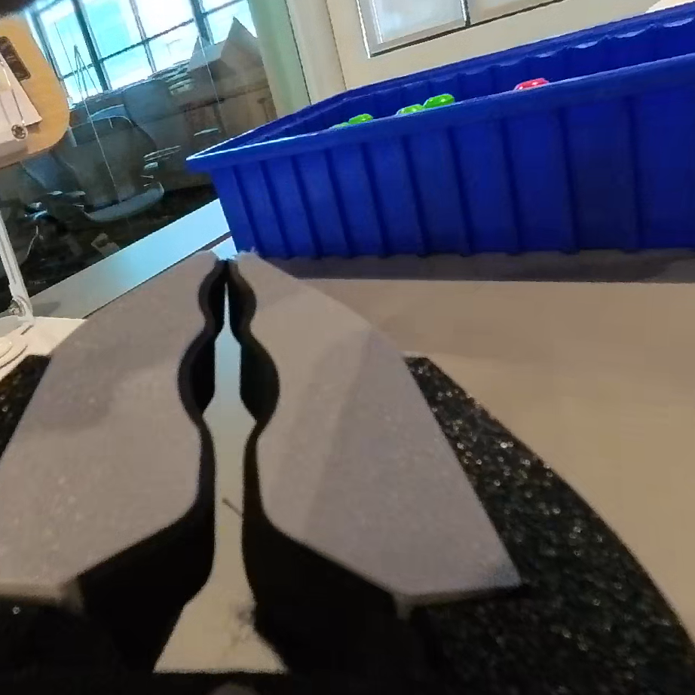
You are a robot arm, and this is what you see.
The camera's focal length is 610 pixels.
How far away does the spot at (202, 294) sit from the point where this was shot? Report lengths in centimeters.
10.8 centimeters.
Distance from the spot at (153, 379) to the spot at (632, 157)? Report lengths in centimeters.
33.0 centimeters.
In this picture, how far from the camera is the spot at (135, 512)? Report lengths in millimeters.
69 millimeters.
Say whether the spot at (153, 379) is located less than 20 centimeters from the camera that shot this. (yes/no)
Yes.
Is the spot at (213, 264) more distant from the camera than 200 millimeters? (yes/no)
No.
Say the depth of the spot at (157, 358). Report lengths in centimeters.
9.2 centimeters.
